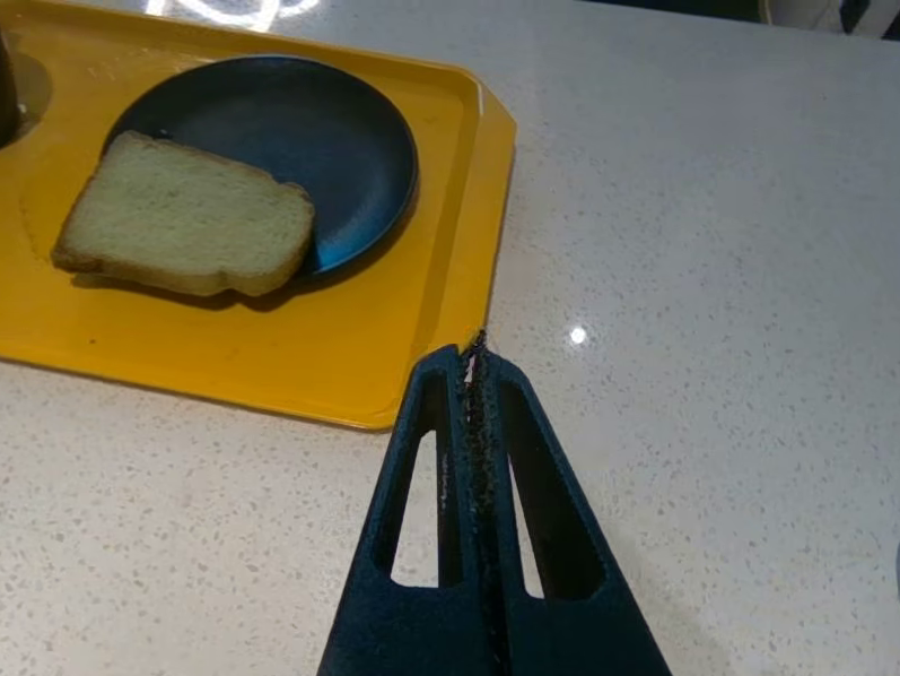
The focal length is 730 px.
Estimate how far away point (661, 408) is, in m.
0.412
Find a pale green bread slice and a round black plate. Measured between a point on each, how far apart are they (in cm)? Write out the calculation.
Pale green bread slice: pixel (189, 224), depth ≈ 42.1 cm
Round black plate: pixel (284, 114), depth ≈ 50.1 cm
Difference across the image ≈ 10.4 cm
Depth difference = 50.1 − 42.1 = 8.0 cm
Total distance = √(difference across the image² + depth difference²) = √(10.4² + 8.0²) = 13.1 cm
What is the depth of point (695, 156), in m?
0.500
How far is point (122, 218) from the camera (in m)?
0.420
